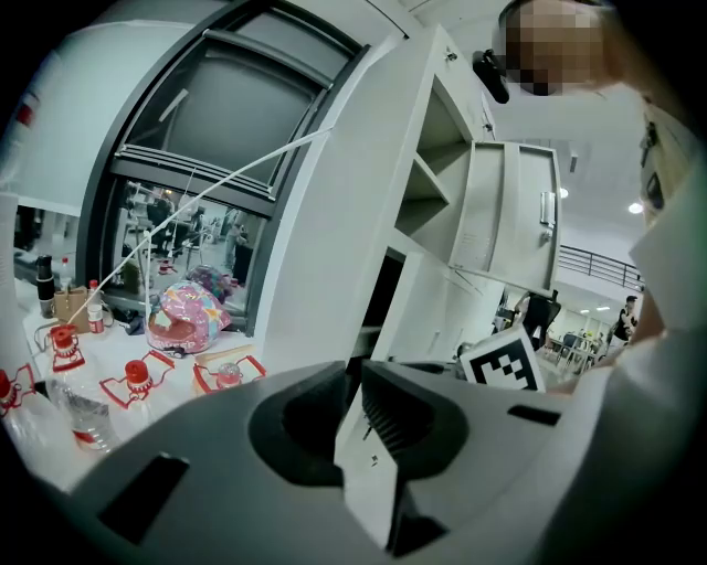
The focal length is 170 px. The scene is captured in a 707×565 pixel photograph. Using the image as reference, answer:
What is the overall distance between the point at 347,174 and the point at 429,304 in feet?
1.093

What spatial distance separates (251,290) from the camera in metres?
0.763

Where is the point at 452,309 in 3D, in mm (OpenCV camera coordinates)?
(305, 88, 477)

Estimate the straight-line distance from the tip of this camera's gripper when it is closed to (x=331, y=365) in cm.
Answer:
2.8

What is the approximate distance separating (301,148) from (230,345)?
98.2cm

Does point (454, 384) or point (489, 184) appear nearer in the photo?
point (454, 384)

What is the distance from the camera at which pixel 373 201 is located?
22.9 cm

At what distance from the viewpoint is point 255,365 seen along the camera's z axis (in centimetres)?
46.2

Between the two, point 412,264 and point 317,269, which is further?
point 317,269

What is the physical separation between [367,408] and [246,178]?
2.965 ft

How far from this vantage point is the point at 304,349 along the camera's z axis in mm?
313

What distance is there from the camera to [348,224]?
0.882 feet

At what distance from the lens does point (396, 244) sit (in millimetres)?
243

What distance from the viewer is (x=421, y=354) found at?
418 millimetres

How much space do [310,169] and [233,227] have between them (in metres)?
0.512

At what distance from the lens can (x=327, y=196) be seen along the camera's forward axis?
360mm

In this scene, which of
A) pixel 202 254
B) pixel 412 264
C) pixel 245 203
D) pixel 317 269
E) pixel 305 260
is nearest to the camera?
pixel 412 264

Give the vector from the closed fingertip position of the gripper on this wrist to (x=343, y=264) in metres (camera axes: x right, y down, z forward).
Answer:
(-0.027, -0.081, 0.148)

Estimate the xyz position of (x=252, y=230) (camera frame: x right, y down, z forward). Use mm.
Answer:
(-552, -280, 796)

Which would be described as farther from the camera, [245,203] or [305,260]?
[245,203]

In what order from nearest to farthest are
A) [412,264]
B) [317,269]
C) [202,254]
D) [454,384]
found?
[454,384] < [412,264] < [317,269] < [202,254]

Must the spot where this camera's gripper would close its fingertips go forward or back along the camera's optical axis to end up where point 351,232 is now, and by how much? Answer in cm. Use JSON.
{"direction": "forward", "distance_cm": 14.7}

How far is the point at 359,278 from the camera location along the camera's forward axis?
22.2 centimetres

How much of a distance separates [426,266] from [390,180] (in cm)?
17.7

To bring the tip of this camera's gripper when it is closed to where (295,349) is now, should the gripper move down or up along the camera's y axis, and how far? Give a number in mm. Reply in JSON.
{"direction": "down", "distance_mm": 98}

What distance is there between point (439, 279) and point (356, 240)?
0.232m

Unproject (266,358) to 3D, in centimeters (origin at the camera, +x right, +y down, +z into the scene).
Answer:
(-30.7, 26.7, 51.2)
